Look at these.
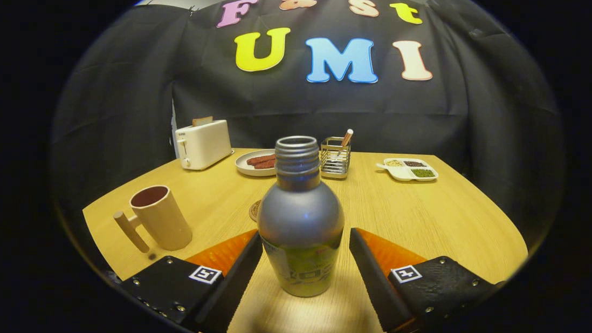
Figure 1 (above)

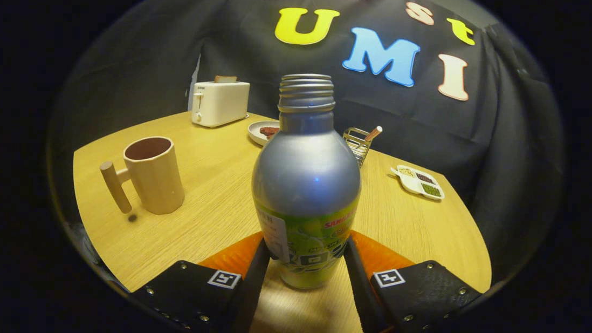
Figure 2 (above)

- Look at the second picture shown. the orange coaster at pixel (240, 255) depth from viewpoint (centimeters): 10.1
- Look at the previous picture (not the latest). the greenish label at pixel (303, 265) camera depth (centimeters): 11.0
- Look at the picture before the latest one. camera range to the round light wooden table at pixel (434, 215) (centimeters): 23.8
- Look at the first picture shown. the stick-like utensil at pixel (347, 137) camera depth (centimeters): 38.8
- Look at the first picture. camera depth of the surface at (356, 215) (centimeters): 28.7
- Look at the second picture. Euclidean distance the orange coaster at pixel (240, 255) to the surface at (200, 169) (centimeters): 29.1
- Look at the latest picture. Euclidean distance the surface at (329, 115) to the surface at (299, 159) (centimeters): 3.1
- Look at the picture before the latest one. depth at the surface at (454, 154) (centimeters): 60.1
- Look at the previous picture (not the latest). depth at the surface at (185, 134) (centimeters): 52.5
